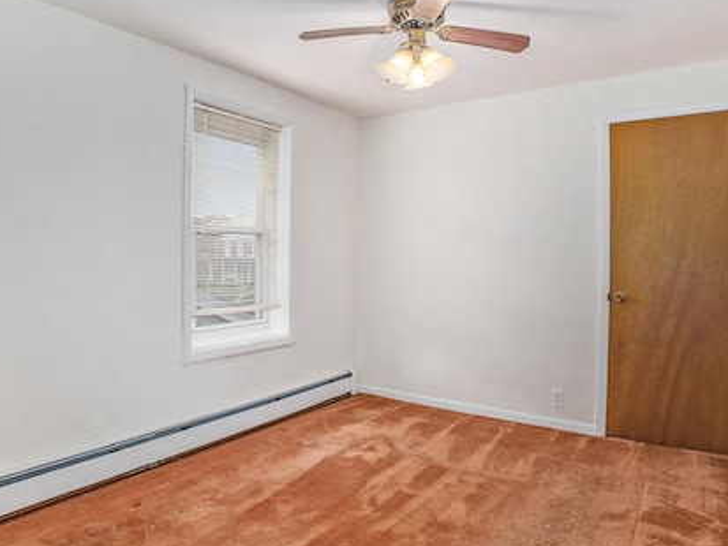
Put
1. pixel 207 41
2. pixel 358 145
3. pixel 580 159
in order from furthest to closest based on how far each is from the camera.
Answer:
pixel 358 145, pixel 580 159, pixel 207 41

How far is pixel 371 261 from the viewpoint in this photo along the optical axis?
4.43m

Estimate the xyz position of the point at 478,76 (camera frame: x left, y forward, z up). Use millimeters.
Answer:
(-738, 3314, 1284)

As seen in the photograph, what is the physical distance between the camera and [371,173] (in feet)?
14.4

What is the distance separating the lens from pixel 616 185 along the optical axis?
3406 mm

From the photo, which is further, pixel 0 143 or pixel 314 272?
pixel 314 272

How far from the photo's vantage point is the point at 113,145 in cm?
259

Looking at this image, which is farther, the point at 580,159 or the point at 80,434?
the point at 580,159

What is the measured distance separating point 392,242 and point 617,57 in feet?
6.77

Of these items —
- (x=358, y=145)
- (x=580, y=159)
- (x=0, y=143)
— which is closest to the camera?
(x=0, y=143)

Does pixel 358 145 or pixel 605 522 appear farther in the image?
pixel 358 145

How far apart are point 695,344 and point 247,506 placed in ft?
9.09

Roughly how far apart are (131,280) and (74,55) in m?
1.17

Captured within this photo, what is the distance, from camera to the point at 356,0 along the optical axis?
2265 millimetres

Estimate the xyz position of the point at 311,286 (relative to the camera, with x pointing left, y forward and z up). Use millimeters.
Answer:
(425, 3995, -98)

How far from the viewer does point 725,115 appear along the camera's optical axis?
3116 mm

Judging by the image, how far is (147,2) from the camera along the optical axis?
7.50ft

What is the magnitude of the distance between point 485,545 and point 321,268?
2399mm

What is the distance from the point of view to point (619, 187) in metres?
3.39

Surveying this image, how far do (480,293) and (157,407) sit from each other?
93.7 inches

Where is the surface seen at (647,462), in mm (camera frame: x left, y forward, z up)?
(-1626, 3078, -1086)

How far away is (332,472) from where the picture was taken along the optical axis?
2819 millimetres

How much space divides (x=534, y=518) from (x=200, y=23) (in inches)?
113
